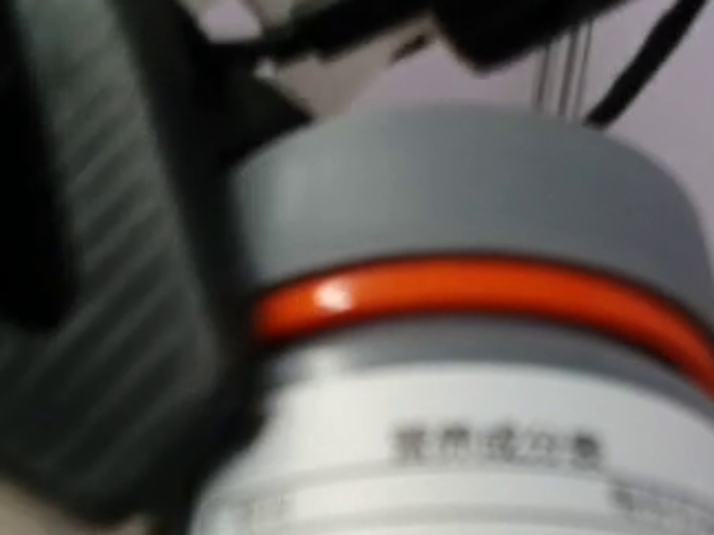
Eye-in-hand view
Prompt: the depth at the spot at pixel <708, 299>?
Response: That's 86 mm.

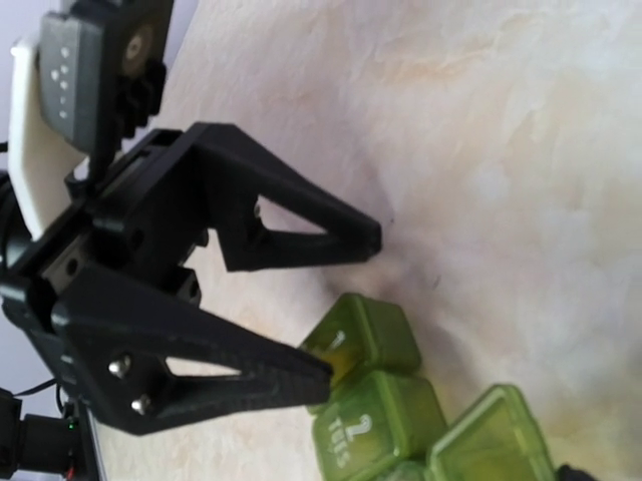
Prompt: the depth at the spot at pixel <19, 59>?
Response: That's 120 mm.

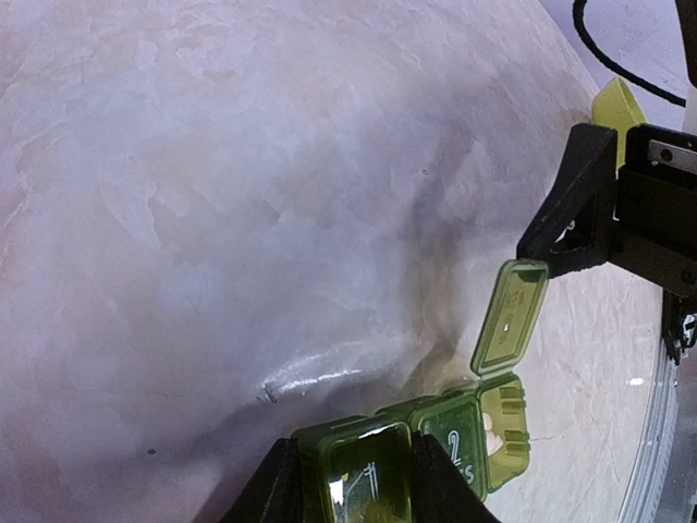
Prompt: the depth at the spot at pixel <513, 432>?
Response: That's 125 mm.

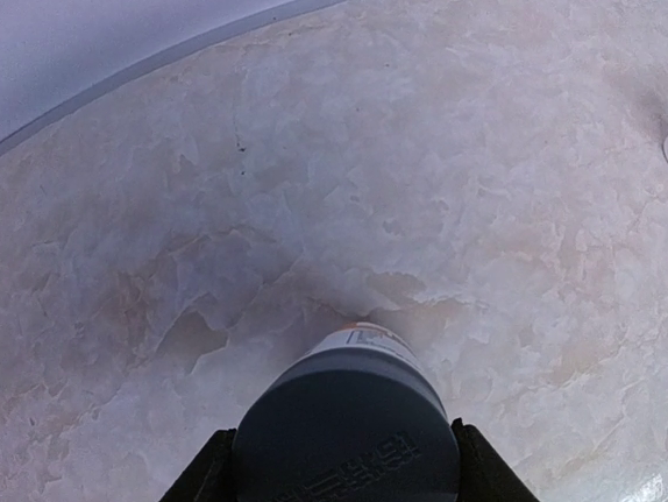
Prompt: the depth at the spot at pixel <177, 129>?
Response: That's 243 mm.

